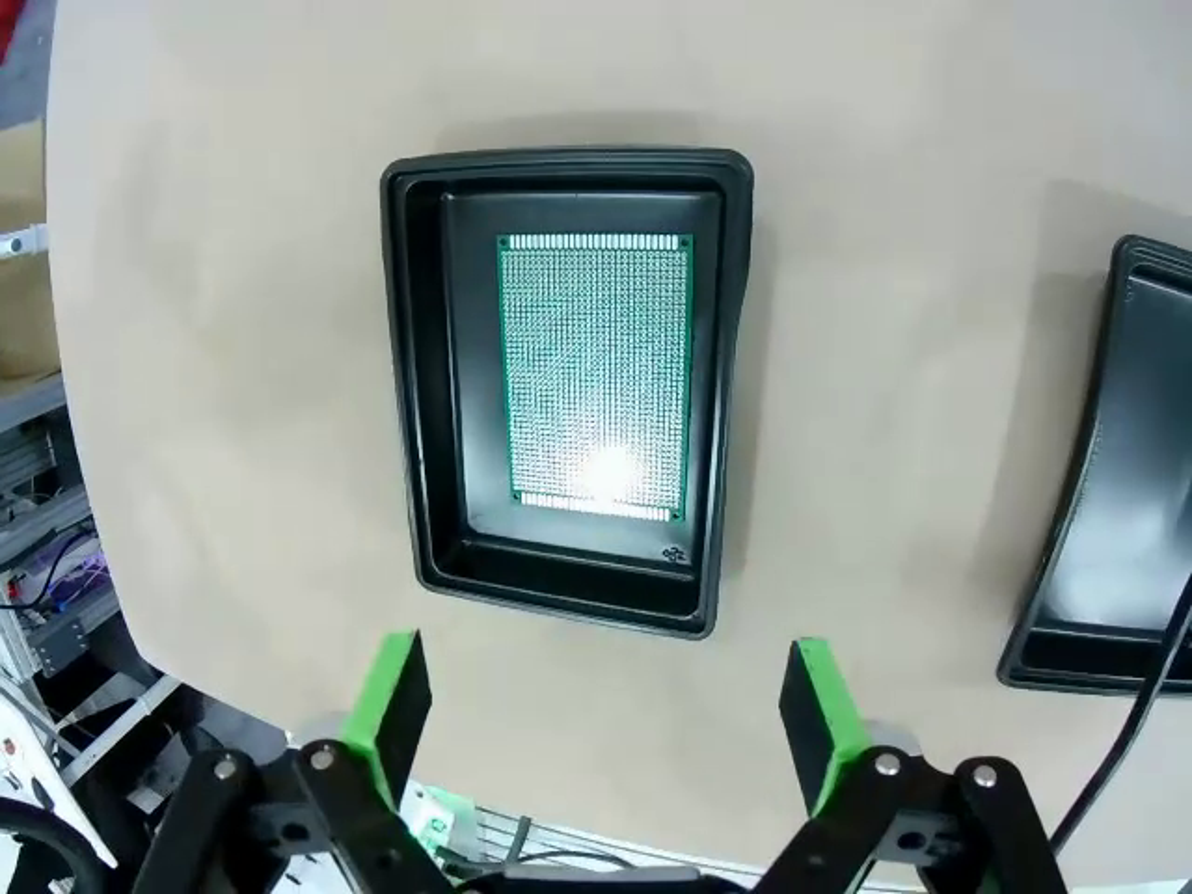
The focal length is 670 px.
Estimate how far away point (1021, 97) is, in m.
0.184
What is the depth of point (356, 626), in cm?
36.9
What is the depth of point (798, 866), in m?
0.072
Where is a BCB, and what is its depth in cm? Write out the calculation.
Pixel: (596, 373)
Endpoints: (595, 233), (595, 513)
Span in pixels = 513 - 233 = 280 px
Physical span ≈ 12.0 cm
Depth = focal length · physical span / span in pixels = 670 · 12.0 / 280 = 28.7 cm
